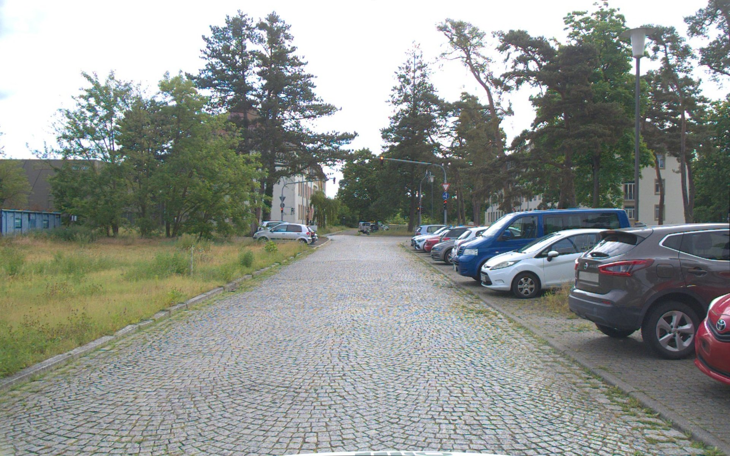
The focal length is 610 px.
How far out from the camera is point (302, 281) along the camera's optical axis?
1724 cm

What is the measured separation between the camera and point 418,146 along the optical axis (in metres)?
78.5

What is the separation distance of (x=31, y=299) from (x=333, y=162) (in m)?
45.0

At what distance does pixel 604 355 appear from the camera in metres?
7.67

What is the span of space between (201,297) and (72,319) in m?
4.54

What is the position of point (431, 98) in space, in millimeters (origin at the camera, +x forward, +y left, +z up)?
(79793, -7880, 15622)

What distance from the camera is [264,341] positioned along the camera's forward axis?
8174mm

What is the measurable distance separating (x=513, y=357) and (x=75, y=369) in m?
5.10

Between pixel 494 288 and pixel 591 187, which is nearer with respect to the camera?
pixel 494 288

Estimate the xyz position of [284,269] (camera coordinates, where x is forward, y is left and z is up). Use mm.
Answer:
(22176, 3112, -1555)

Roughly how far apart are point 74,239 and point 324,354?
31004 millimetres

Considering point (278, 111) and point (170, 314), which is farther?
point (278, 111)

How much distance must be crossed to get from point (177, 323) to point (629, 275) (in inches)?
278

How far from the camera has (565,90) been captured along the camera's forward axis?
42.5 metres

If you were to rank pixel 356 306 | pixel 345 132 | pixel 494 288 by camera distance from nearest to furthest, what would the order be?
pixel 356 306 < pixel 494 288 < pixel 345 132

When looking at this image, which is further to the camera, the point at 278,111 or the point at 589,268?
the point at 278,111

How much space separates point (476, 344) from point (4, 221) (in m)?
30.1

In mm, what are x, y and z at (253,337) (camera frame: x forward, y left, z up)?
(8558, 1641, -1501)

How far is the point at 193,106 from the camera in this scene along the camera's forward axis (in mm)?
37682

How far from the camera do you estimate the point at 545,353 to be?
7.88m

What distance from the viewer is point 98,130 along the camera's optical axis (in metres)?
36.4

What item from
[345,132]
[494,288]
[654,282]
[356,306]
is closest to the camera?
[654,282]

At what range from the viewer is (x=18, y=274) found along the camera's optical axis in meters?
15.5
